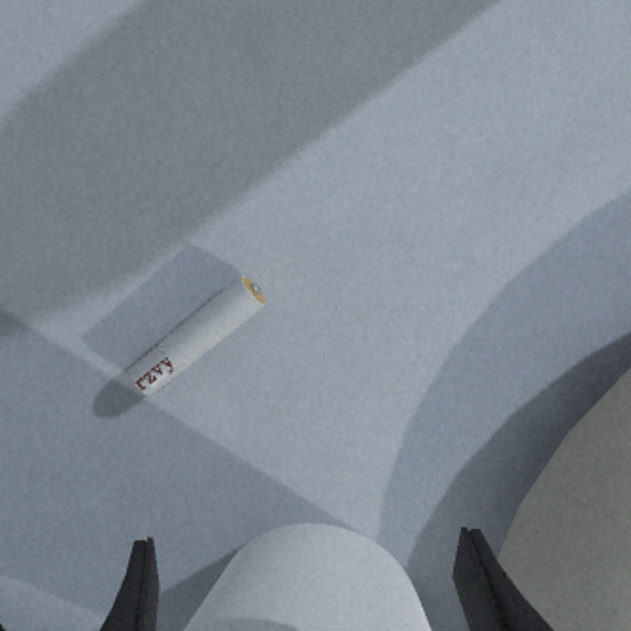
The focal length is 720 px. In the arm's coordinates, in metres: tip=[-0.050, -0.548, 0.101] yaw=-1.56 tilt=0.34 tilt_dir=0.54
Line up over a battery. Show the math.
Battery: at (197, 335)
Where the gripper would land: (330, 391)
Gap right in the picture: about -0.036 m
Gap up in the picture: about 0.019 m
Picture right, in the arm's axes = (cos(yaw), sin(yaw)) = (cos(-1.56), sin(-1.56)) = (0.011, -1.000)
Picture up, in the arm's axes = (-sin(yaw), cos(yaw)) = (1.000, 0.011)
Move = gap right * picture right + gap up * picture up = -0.036 * (0.011, -1.000) + 0.019 * (1.000, 0.011) = (0.019, 0.036) m
Goal = tip + move = (-0.050, -0.548) + (0.019, 0.036) = (-0.031, -0.512) m
Distance to move = sqrt(0.019^2 + 0.036^2) = 0.041 m
Already lined up (within 0.02 m)? 0.041 >= 0.02, so no
